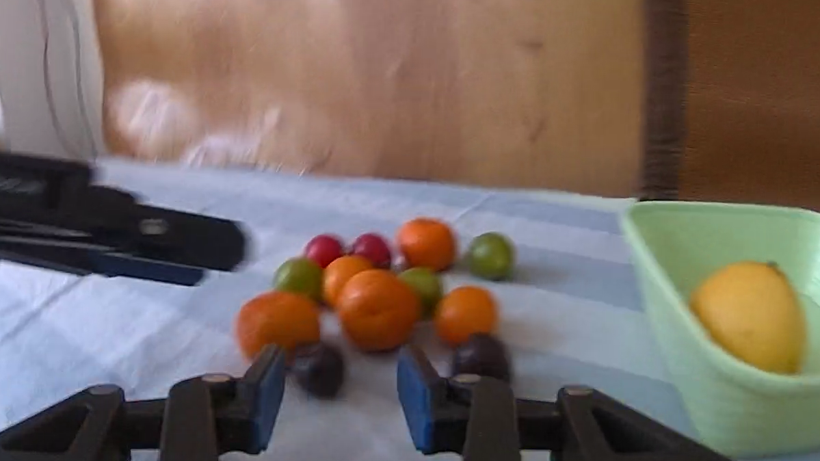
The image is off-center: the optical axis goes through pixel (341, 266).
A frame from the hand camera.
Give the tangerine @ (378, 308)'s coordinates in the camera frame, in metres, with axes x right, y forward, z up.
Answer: 0.019, 0.237, -0.034
